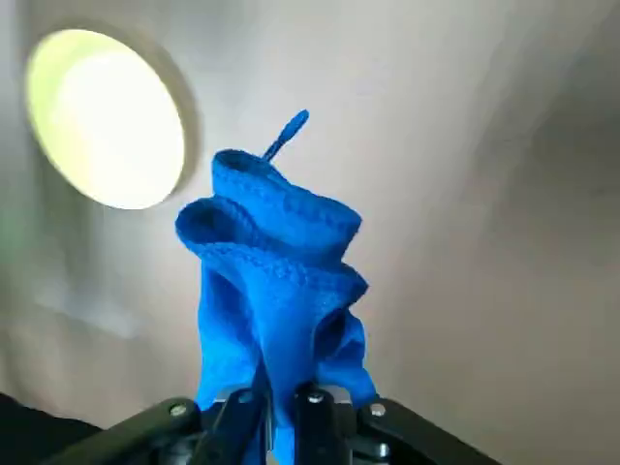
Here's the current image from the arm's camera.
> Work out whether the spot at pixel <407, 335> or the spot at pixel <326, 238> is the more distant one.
spot at pixel <407, 335>
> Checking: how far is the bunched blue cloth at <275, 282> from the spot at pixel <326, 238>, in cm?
2.0
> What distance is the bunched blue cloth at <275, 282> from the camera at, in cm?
11.2
